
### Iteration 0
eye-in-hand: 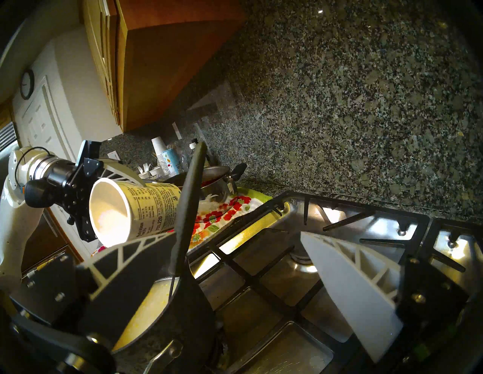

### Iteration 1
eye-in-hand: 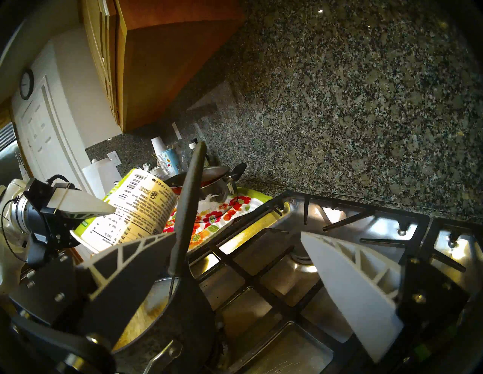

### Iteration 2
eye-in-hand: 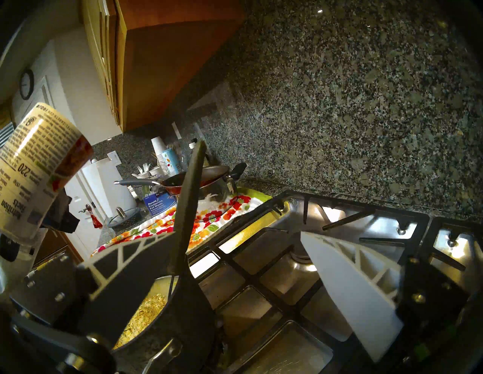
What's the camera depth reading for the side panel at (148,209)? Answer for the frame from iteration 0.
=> The side panel at (148,209) has a depth from the camera of 18.9cm.
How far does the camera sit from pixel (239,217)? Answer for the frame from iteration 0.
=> From the lens, pixel (239,217) is about 45.9cm away.
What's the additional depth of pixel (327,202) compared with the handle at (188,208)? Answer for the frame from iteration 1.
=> Measured from the camera, pixel (327,202) sits behind the handle at (188,208) by 21.7cm.
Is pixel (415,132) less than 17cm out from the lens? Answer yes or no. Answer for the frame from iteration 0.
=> No.
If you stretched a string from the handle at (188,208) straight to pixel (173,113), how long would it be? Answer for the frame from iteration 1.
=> Straight-line distance, the handle at (188,208) to pixel (173,113): 109.4cm.
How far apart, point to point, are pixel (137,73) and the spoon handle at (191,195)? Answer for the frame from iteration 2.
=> Taking depth into account, pixel (137,73) and the spoon handle at (191,195) are 51.9cm apart.
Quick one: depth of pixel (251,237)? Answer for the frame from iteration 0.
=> In camera coordinates, pixel (251,237) has a depth of 37.8cm.
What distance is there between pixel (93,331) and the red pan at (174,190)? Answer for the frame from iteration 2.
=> The segment joining pixel (93,331) and the red pan at (174,190) has a length of 46.5cm.
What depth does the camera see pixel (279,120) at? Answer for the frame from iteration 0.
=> Pixel (279,120) appears at a camera distance of 46.9cm.
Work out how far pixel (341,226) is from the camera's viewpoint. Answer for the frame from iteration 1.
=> Pixel (341,226) lies at roughly 30.1cm from the camera.
